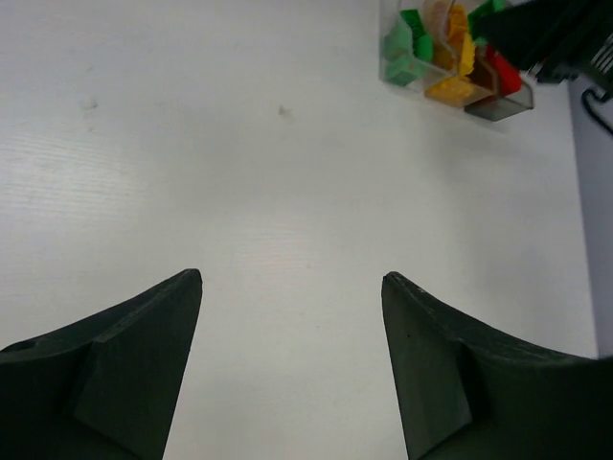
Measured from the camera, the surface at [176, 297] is 122mm away.
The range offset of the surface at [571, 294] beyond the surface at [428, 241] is 143mm.
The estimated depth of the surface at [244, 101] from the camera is 408mm.
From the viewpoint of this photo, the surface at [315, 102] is 450mm away.
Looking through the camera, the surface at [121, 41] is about 355mm away.
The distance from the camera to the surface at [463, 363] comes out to 74mm.
